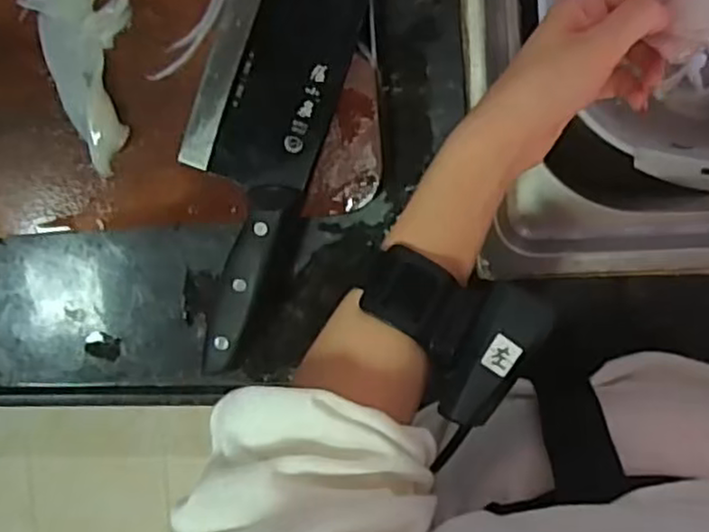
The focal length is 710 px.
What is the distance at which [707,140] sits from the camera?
1.784 feet

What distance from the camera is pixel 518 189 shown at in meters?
0.45

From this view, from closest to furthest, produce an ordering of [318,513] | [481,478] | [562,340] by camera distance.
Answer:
[318,513] < [481,478] < [562,340]

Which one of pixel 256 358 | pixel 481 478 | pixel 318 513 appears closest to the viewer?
pixel 318 513

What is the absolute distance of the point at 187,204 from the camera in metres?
0.45

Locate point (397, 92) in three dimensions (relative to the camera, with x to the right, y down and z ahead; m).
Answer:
(0.027, -0.108, 0.430)

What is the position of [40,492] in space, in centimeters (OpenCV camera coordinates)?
(-56.9, 40.8, 138.9)

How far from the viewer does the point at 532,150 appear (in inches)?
13.74

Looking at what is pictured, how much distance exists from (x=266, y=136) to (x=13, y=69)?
0.554 feet

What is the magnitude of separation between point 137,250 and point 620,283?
12.24 inches

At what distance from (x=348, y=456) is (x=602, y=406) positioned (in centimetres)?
14.7

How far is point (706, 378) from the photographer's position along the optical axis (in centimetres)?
38.5

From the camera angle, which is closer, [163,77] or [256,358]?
[163,77]

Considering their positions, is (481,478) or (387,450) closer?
(387,450)

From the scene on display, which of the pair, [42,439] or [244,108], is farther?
[42,439]

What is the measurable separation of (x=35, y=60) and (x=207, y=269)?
166mm

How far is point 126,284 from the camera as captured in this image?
49.4 cm

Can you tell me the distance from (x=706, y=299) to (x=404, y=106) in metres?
0.22

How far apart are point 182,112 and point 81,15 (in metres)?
0.09

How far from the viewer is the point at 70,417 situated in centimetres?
137.1

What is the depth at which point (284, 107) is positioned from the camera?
0.41m

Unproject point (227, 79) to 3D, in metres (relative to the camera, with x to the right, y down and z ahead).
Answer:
(-0.075, -0.112, 0.420)

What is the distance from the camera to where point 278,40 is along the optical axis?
0.41 m
